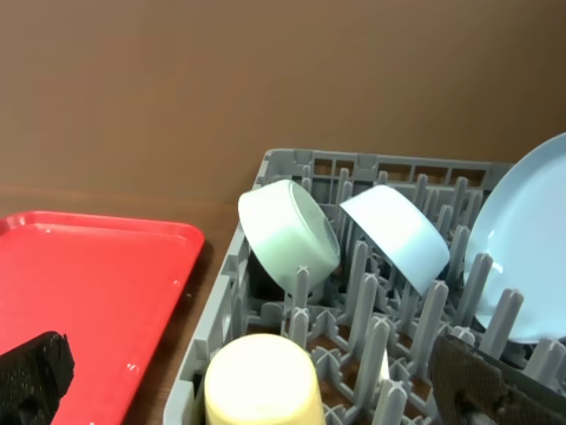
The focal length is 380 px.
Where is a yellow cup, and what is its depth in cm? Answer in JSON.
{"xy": [261, 378], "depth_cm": 18.7}
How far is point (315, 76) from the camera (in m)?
0.533
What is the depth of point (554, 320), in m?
0.282
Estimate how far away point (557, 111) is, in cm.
51.1
